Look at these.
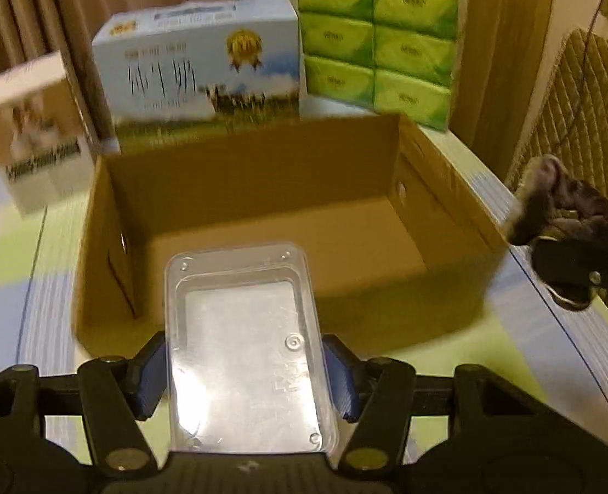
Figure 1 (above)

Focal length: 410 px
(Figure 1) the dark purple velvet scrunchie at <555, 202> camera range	6.3 inches.
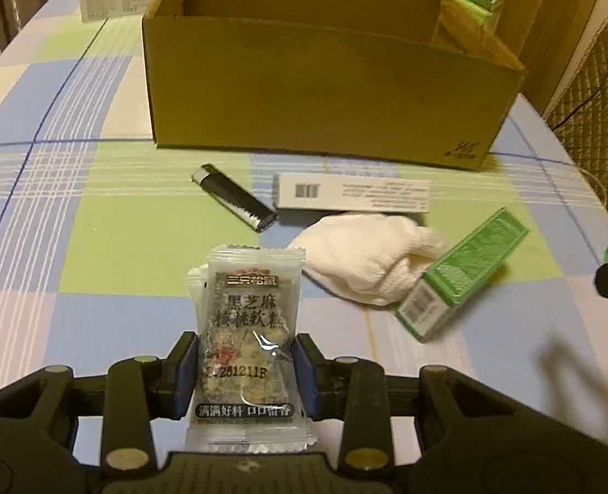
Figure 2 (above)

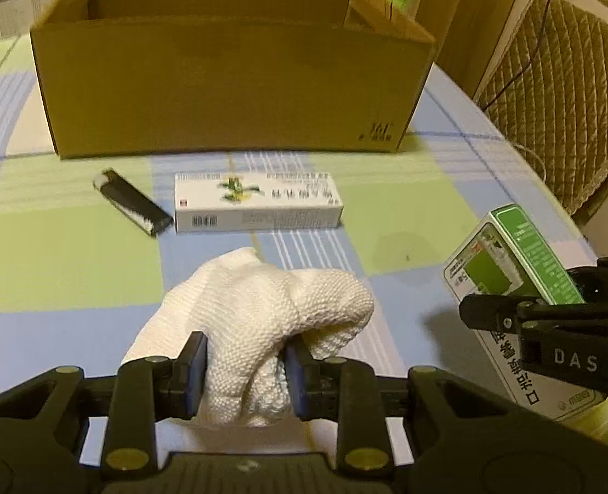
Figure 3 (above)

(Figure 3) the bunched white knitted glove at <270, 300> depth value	5.5 inches.
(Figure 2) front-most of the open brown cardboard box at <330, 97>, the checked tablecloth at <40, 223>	The checked tablecloth.
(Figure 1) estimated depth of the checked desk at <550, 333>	15.4 inches.
